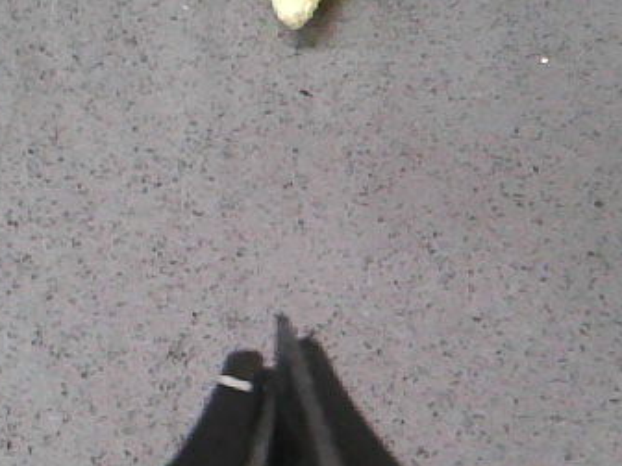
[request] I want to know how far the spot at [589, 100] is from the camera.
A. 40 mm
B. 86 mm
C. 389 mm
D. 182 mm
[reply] C.
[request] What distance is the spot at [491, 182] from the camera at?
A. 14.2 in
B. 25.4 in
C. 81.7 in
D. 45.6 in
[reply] A.
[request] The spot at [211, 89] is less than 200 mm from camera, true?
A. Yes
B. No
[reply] B.
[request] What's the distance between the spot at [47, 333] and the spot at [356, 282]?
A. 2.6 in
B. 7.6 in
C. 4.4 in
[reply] C.
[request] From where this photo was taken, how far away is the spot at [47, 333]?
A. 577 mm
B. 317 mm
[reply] B.
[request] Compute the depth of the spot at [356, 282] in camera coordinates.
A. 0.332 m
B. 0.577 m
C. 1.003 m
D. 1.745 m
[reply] A.
